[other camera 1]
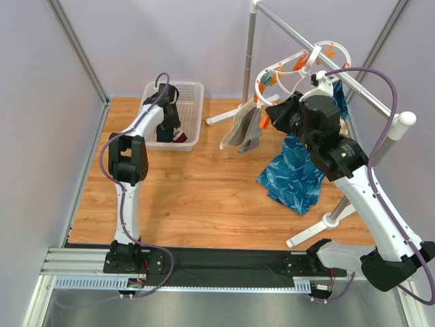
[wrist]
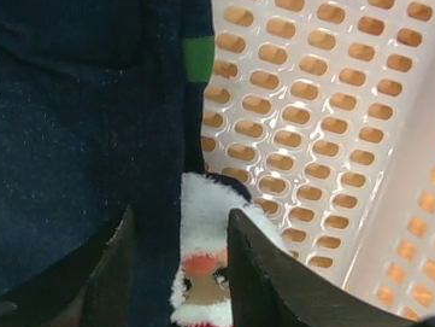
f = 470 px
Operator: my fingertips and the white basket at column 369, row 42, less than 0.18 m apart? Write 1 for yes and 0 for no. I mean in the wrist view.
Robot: 1
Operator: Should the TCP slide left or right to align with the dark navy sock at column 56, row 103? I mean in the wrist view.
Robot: Left
